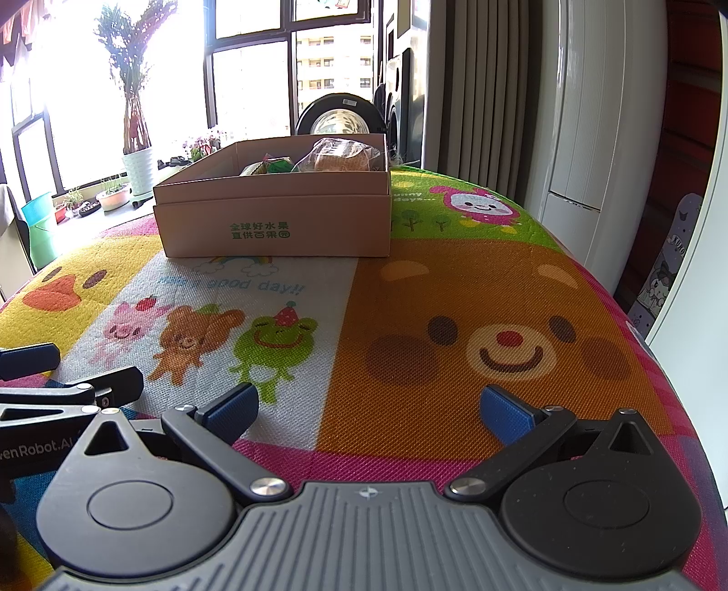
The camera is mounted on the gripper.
the white floor-standing air conditioner at pixel (587, 137) z-depth: 569 millimetres.
the cartoon-print cloth at pixel (455, 318) depth value: 203 millimetres.
the surface at (641, 319)/the surface at (301, 63) closer to camera: The surface at (641, 319).
range to the surface at (427, 434): 139 millimetres.
camera depth of the surface at (144, 186): 2071 millimetres.
the surface at (218, 207) depth estimate: 239 millimetres.
the surface at (399, 60) z distance from camera: 1066 millimetres.
